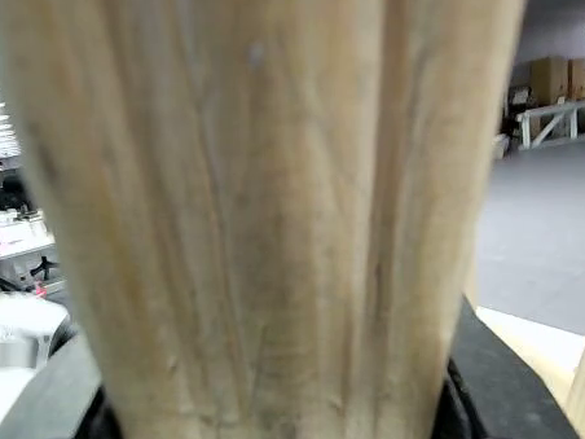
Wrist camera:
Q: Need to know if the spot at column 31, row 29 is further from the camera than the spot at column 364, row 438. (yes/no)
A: no
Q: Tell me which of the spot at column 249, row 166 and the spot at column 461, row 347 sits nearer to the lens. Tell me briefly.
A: Going with the spot at column 249, row 166.
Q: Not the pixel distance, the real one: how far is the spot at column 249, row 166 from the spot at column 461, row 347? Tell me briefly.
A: Close to 2 in.
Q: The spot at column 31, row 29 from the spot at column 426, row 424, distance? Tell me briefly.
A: approx 3 in
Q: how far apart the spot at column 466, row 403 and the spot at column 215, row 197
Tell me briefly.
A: Close to 2 in.
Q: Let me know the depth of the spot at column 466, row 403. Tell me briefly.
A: I'd say 2 in.
